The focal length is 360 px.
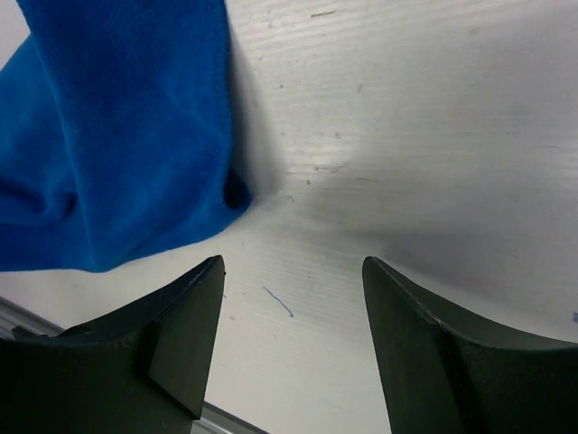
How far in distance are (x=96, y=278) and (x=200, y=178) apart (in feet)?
0.658

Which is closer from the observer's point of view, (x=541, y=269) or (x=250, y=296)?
(x=541, y=269)

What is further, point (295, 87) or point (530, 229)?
point (295, 87)

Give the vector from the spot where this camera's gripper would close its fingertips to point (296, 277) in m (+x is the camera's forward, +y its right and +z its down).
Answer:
(0.037, 0.002, 0.010)

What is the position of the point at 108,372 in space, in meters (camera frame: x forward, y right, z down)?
(0.059, -0.032, 0.025)

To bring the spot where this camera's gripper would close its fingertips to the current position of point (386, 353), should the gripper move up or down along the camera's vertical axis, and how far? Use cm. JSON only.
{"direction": "down", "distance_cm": 2.4}

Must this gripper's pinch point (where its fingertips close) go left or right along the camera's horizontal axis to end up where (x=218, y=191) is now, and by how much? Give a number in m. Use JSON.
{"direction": "left", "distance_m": 0.036}

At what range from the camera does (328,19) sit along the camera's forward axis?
0.125 metres

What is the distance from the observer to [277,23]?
135 millimetres

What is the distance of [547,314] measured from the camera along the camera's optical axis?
5.06 inches

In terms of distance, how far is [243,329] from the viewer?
9.08 inches

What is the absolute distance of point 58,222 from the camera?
283 mm

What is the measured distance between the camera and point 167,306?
0.299ft

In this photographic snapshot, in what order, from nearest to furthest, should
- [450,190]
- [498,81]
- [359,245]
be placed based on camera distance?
[498,81] < [450,190] < [359,245]

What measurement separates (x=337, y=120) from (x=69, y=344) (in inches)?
4.56

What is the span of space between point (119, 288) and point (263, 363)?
149 mm

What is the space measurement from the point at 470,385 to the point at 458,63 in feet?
0.313

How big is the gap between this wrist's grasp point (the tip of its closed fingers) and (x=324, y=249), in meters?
0.025

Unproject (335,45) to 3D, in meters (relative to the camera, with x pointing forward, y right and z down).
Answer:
(0.128, 0.014, -0.064)

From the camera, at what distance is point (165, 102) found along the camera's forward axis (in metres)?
0.174

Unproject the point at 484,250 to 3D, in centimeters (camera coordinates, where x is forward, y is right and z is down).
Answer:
(13.0, 7.0, 1.0)

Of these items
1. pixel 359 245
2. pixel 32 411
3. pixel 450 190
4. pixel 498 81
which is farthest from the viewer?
pixel 359 245

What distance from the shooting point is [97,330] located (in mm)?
73

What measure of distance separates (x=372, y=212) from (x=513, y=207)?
51mm

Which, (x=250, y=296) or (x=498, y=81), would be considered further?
(x=250, y=296)

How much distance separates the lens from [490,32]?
4.07 inches

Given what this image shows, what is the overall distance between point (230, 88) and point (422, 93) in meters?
0.083
